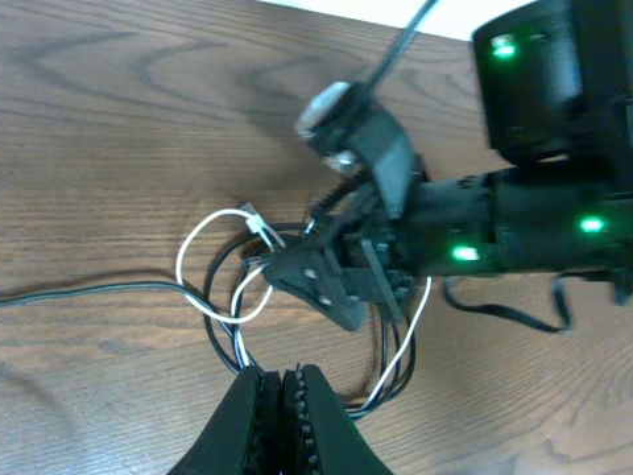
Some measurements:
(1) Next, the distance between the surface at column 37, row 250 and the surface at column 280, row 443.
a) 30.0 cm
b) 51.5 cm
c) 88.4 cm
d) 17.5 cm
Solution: a
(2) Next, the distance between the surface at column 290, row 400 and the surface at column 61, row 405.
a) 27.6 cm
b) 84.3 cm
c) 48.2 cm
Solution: a
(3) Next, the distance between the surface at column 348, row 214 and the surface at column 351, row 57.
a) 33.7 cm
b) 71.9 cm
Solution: a
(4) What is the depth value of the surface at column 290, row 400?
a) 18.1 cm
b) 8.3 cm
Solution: b
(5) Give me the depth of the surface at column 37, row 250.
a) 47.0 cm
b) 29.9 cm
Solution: b
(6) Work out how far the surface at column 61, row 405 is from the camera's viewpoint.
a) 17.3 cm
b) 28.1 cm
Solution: b
